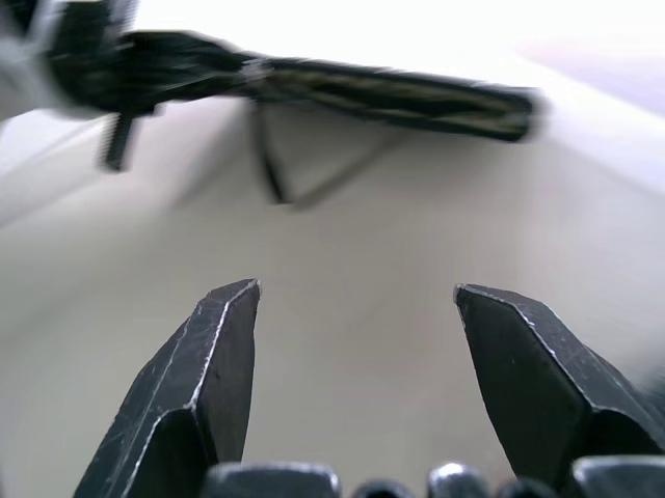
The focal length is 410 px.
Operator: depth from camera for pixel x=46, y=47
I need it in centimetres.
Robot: Somewhere near 21.3 centimetres.
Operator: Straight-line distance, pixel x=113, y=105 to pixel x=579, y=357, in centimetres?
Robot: Roughly 26.7 centimetres.
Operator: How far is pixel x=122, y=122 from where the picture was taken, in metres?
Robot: Around 0.245 metres.
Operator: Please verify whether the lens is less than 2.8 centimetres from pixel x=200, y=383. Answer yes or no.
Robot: no
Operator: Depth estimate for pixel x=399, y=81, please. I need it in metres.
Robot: 0.210 metres or so.
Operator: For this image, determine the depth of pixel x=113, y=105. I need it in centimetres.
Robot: 24.5 centimetres from the camera.
